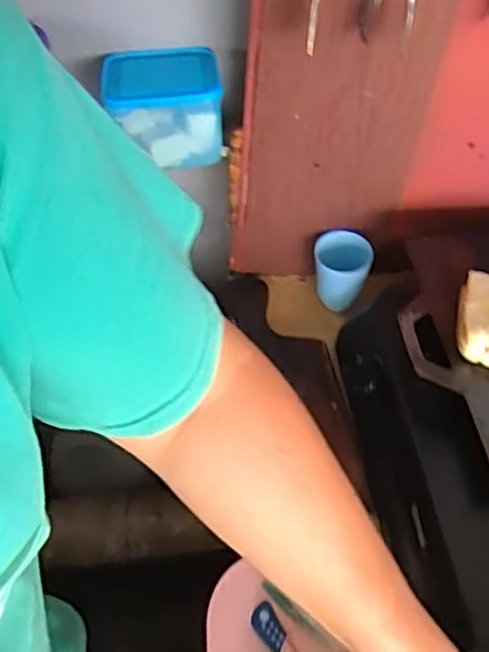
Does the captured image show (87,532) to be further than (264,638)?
Yes

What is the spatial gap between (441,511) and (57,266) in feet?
1.768

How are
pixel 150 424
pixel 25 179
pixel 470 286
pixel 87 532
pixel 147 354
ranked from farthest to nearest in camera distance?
pixel 87 532, pixel 470 286, pixel 150 424, pixel 147 354, pixel 25 179

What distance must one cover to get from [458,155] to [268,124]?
24.2 cm

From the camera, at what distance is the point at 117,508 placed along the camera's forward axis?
4.420 ft

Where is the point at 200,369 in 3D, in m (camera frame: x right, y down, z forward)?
(-0.024, 0.023, 0.390)

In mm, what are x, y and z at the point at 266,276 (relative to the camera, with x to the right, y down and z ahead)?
(32, -74, 993)

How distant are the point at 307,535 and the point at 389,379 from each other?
0.395 meters

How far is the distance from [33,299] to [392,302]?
64.2 cm

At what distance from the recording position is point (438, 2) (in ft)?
1.934

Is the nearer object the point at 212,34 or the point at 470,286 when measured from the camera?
the point at 470,286

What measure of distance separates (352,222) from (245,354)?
0.520 metres

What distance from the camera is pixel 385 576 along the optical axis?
0.430 meters

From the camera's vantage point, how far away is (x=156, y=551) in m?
1.345

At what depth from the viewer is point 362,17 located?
65.0cm

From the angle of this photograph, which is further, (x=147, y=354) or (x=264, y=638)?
(x=264, y=638)

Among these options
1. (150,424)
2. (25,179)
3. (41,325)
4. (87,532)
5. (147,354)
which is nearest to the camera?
(25,179)

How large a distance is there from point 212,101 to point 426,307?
33.3cm

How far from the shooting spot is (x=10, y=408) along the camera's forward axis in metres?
0.296

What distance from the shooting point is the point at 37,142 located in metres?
0.265

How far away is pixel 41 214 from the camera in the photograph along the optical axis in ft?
0.917

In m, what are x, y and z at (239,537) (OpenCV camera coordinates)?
(-0.002, 0.131, 0.449)

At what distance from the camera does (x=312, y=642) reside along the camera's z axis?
2.281 feet
